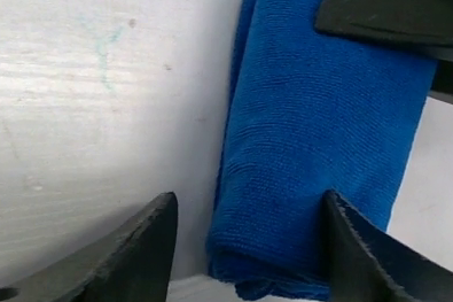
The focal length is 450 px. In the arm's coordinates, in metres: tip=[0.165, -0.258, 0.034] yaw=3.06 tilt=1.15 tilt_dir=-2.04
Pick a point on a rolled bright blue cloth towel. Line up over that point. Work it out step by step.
Rolled bright blue cloth towel: pixel (313, 101)
Going straight down, the gripper lands at: (250, 201)
Offset right in the image ≈ 0.013 m
Offset up in the image ≈ 0.033 m
Image right, in the arm's axes = (cos(yaw), sin(yaw)) = (cos(3.06), sin(3.06)) = (-0.997, 0.082)
Image up, in the arm's axes = (-sin(yaw), cos(yaw)) = (-0.082, -0.997)
Move = offset right · image right + offset up · image up = 0.013 · (-0.997, 0.082) + 0.033 · (-0.082, -0.997) = (-0.016, -0.032) m
Target = tip + move = (0.165, -0.258) + (-0.016, -0.032) = (0.149, -0.290) m
Distance to move = √((-0.016)² + (-0.032)²) = 0.036 m
Lined up before the move (within 0.02 m)? 0.036 ≥ 0.02, so no
